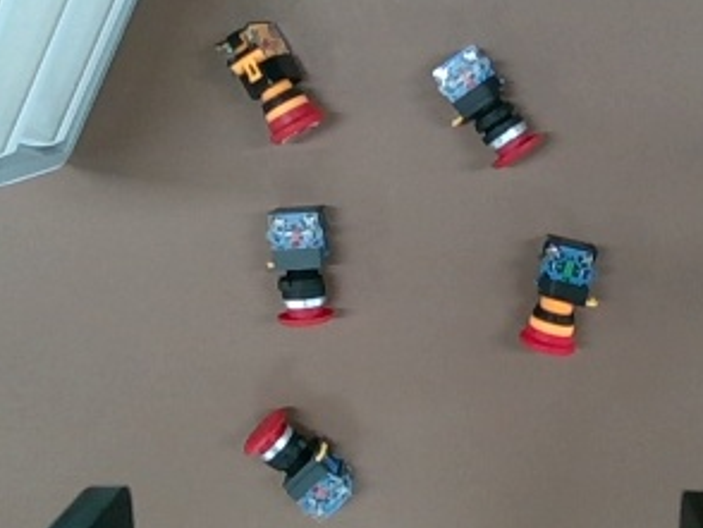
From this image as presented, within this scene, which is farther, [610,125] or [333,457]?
[333,457]

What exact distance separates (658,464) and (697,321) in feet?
0.358

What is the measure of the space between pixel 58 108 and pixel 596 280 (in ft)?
1.220

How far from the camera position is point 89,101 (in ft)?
2.109

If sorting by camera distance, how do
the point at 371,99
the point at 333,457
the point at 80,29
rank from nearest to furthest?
the point at 80,29 < the point at 371,99 < the point at 333,457

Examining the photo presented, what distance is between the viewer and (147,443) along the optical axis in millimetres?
705

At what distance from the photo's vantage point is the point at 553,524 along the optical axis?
67.5 cm

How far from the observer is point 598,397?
2.125 feet

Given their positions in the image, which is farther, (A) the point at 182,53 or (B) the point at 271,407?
(B) the point at 271,407

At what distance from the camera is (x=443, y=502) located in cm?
68.3

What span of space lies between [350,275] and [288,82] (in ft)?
0.464

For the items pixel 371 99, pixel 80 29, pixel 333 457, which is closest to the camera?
pixel 80 29

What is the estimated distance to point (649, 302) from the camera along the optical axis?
626 mm

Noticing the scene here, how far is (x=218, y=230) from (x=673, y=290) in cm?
31.7

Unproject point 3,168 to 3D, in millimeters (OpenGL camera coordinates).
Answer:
(-205, 58, -575)

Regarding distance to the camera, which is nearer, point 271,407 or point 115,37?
point 115,37

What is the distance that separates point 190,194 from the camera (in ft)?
2.151

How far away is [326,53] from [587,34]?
0.571 feet

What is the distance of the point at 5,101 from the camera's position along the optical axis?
54.3 centimetres

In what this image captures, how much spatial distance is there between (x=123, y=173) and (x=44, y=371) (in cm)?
15.9

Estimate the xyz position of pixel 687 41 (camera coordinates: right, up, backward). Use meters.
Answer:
(0.221, 0.146, -0.582)

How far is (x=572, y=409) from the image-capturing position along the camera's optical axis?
2.141ft

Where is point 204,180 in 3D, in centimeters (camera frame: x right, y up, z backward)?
(-9.9, 5.8, -65.2)
